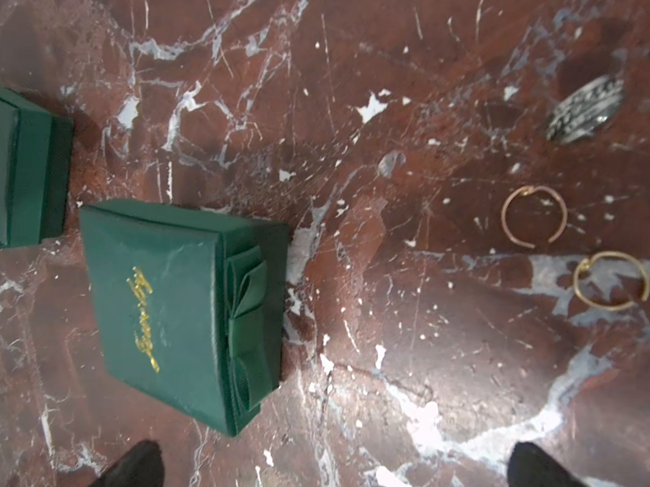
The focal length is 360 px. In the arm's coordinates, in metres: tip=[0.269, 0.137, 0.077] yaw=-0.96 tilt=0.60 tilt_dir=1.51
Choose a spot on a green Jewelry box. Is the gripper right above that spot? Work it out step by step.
Green Jewelry box: pixel (185, 272)
Spot straight below the gripper: (408, 360)
Gap right in the picture: about -0.073 m
Gap up in the picture: about 0.037 m
Picture right, in the arm's axes = (cos(yaw), sin(yaw)) = (cos(-0.96), sin(-0.96)) = (0.574, -0.819)
Picture up, in the arm's axes = (-sin(yaw), cos(yaw)) = (0.819, 0.574)
Move = gap right * picture right + gap up * picture up = -0.073 * (0.574, -0.819) + 0.037 * (0.819, 0.574) = (-0.012, 0.081) m
Goal = tip + move = (0.269, 0.137) + (-0.012, 0.081) = (0.257, 0.218) m
Distance to move = sqrt((-0.012)^2 + 0.081^2) = 0.082 m
Lined up (within 0.02 m)? 0.082 >= 0.02, so no
